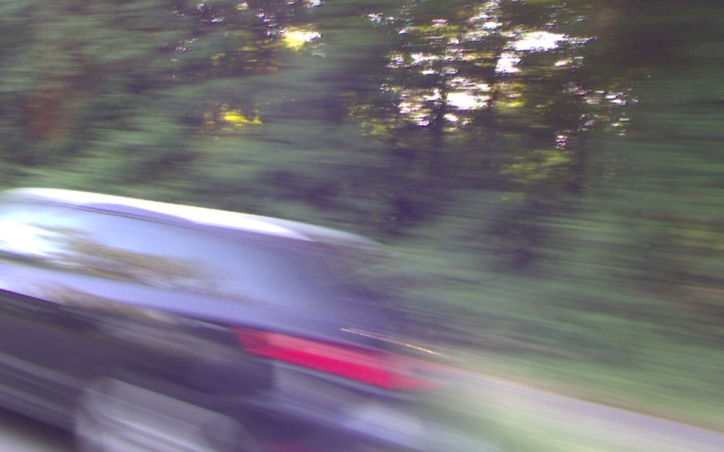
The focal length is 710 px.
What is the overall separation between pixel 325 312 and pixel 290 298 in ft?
0.59

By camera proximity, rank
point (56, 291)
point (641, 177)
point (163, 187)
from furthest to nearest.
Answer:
point (163, 187) > point (641, 177) > point (56, 291)

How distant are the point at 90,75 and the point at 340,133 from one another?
6.30m

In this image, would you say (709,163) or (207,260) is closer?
(207,260)

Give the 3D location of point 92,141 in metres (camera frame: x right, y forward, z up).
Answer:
(-6.13, 15.62, 1.84)

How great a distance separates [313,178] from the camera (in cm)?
1206

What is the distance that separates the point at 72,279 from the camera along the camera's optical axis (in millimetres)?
3838

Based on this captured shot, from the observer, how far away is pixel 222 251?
3.57m

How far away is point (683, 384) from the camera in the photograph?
822 cm

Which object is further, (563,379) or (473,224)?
(473,224)

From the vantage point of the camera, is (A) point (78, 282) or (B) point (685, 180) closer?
(A) point (78, 282)

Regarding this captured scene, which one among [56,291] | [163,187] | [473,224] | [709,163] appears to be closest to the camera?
[56,291]

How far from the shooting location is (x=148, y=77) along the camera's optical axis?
15154 millimetres

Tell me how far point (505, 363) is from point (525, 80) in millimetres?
15490

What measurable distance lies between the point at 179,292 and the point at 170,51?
13.9m

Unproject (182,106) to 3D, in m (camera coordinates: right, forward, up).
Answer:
(-3.70, 14.26, 2.36)

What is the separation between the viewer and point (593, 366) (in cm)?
891

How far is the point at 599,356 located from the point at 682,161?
2544mm

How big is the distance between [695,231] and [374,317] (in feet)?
23.0

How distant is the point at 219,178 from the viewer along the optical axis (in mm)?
12780

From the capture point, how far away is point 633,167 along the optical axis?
933 cm

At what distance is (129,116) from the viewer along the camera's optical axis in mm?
15977

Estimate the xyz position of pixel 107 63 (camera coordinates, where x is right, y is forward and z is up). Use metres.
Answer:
(-5.45, 14.71, 3.34)
